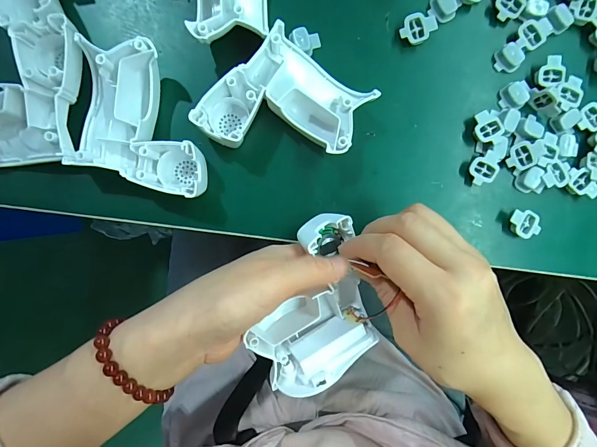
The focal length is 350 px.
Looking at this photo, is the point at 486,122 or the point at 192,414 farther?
the point at 192,414

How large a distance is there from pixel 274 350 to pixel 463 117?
23.6 centimetres

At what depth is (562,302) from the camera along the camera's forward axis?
101.4cm

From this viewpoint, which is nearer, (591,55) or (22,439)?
(22,439)

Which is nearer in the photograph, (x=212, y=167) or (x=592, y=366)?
(x=212, y=167)

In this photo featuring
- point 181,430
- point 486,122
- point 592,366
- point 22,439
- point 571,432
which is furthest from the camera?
point 592,366

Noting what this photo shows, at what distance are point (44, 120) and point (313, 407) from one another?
317mm

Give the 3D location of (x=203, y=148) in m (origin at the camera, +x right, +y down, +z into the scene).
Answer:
(-0.075, -0.059, 0.271)

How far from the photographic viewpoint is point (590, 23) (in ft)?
0.905

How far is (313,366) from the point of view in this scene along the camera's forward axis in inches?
9.49

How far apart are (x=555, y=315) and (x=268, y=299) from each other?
1178mm

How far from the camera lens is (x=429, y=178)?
0.280m

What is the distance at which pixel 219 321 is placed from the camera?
0.629 feet

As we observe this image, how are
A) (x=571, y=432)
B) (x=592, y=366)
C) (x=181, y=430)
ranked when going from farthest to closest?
(x=592, y=366) → (x=181, y=430) → (x=571, y=432)

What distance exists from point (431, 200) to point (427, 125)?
2.40 inches

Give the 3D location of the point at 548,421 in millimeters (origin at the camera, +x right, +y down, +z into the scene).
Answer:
(161, 128, 223)

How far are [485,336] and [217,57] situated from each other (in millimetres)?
272

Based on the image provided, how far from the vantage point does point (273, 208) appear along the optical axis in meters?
0.275

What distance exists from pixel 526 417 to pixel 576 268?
144 millimetres

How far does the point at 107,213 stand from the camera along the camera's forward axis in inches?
10.77

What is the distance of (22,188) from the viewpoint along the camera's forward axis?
0.889ft

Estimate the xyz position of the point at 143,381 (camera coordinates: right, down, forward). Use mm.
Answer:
(-91, 92, 202)

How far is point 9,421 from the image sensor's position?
0.617ft
